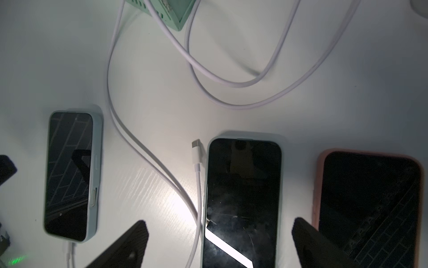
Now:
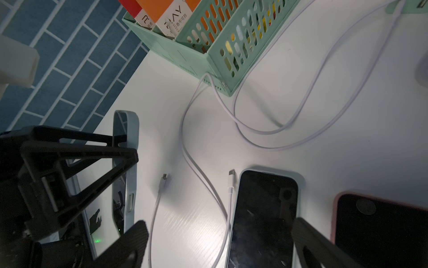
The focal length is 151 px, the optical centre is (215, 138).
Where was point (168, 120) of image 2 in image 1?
[84, 76]
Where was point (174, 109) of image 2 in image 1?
[90, 57]
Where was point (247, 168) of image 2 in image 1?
[218, 136]
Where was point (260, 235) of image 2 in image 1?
[240, 214]
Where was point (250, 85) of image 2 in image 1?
[207, 14]
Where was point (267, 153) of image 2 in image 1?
[241, 113]
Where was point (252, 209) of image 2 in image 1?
[228, 186]
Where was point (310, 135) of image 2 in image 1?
[293, 83]
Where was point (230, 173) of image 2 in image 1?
[193, 145]
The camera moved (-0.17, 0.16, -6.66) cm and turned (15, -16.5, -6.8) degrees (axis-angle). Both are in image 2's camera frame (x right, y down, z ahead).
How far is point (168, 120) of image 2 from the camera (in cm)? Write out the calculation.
Match in image 1: (84, 76)
Lens distortion: small, but non-square pixels can throw off triangulation
Depth ~ 32.1 cm
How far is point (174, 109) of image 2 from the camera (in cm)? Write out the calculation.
Match in image 1: (90, 57)
Lens distortion: small, but non-square pixels can throw off triangulation
Depth ~ 32.4 cm
